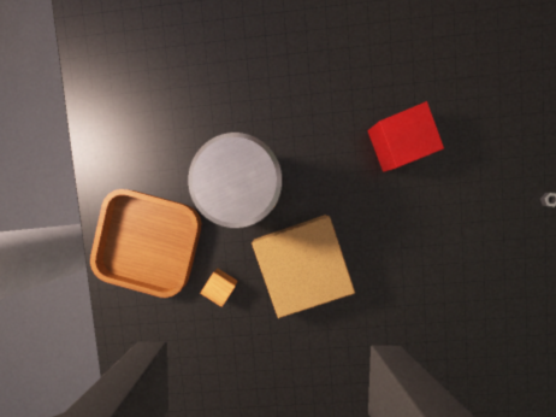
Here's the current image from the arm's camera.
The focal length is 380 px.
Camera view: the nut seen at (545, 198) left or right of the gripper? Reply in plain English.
The lateral correction needed for the nut seen at (545, 198) is to the right.
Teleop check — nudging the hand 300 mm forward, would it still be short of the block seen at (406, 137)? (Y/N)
N
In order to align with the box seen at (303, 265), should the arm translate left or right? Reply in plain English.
The box seen at (303, 265) lies to the gripper's right.
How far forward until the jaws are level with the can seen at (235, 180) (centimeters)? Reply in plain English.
Along where the gripper points, the separation between its tips and the can seen at (235, 180) is 18.4 cm.
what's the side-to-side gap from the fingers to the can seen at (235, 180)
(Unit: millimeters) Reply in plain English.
To line the gripper up with the can seen at (235, 180), it needs to move 25 mm to the left.
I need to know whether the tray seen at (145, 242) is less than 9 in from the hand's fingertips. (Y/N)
N
